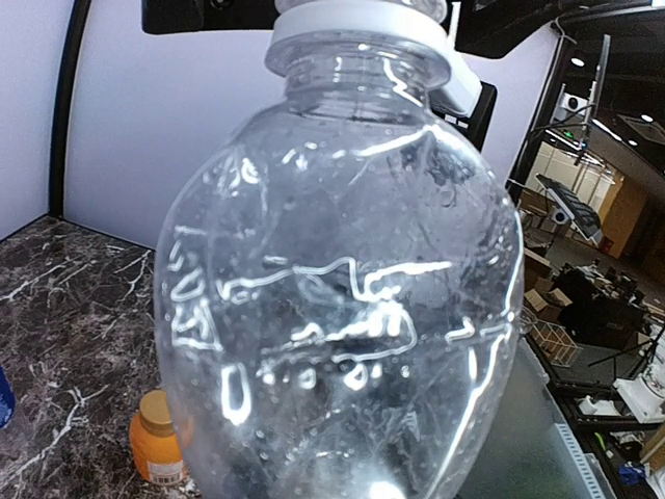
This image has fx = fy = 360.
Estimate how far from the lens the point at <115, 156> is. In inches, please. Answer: 26.9
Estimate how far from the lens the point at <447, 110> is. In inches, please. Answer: 14.4
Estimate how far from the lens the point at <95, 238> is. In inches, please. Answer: 25.8
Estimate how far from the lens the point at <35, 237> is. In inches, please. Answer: 22.6
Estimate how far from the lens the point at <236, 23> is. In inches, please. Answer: 3.9
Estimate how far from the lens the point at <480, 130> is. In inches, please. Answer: 15.0
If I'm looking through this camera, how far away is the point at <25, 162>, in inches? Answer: 22.5
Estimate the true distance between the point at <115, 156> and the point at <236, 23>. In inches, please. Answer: 29.2
